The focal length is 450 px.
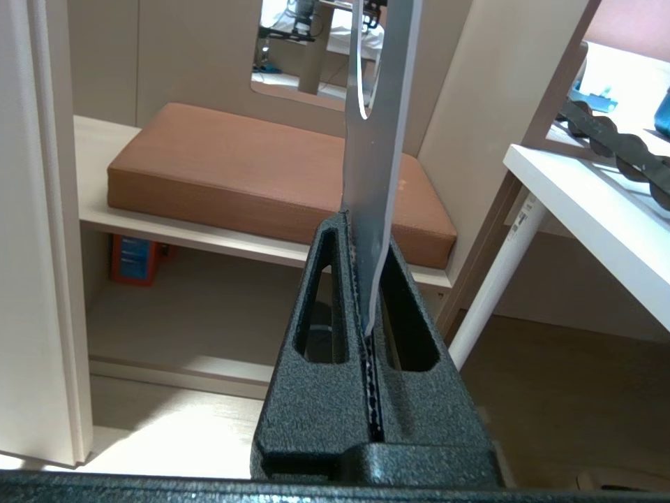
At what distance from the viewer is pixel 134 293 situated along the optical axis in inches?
46.56

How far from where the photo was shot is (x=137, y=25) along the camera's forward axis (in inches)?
42.61

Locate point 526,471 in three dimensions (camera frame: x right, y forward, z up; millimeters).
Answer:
(471, 1133, -542)

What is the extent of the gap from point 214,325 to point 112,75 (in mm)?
702

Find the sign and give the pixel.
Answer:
[372,161]

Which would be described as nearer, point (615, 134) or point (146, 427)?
point (615, 134)

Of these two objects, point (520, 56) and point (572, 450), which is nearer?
point (520, 56)

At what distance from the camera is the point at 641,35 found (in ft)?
3.923

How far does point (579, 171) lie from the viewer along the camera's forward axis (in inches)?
28.75

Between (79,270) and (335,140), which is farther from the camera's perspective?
(335,140)

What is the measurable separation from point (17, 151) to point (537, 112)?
74.9cm

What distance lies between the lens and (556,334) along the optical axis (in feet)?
5.313

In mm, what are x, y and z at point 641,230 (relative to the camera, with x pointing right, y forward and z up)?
(369, 564, 25)

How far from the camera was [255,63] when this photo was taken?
1156 millimetres

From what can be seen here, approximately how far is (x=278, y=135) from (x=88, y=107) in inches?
20.58

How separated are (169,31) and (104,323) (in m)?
0.740

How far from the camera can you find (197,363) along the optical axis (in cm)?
106.7

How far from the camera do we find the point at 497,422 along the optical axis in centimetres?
122.9
